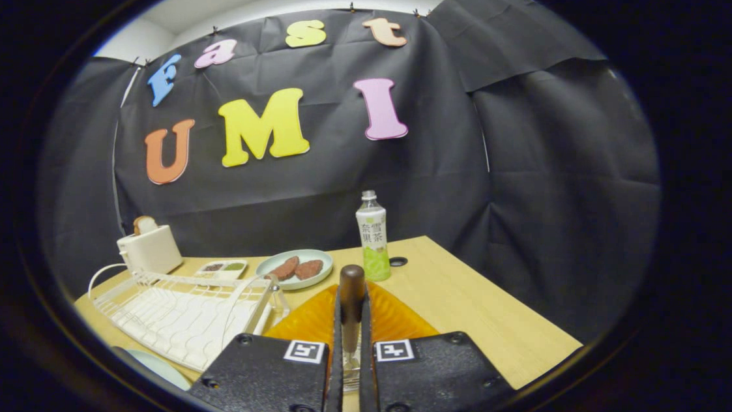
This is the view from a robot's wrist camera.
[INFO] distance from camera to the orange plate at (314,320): 3.5 inches
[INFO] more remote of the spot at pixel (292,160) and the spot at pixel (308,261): the spot at pixel (292,160)
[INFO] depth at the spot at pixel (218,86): 23.0 inches
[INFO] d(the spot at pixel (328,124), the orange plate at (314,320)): 30.2 inches
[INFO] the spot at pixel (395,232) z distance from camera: 32.0 inches
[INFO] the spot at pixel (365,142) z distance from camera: 29.5 inches
